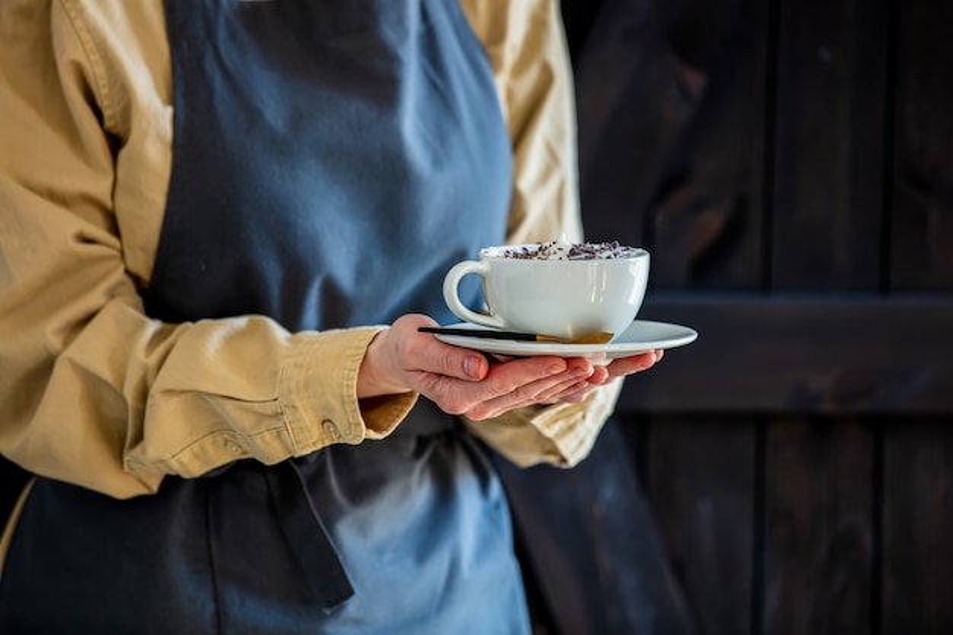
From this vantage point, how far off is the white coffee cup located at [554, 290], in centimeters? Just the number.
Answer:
111.1
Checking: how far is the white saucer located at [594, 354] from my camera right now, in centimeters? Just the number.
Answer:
109.3
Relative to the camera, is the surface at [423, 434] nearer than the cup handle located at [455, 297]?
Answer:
No.
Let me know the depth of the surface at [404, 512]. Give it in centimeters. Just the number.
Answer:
135.1
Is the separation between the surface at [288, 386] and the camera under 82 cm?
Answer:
No.
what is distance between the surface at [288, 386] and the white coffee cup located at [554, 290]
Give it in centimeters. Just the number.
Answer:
21.3
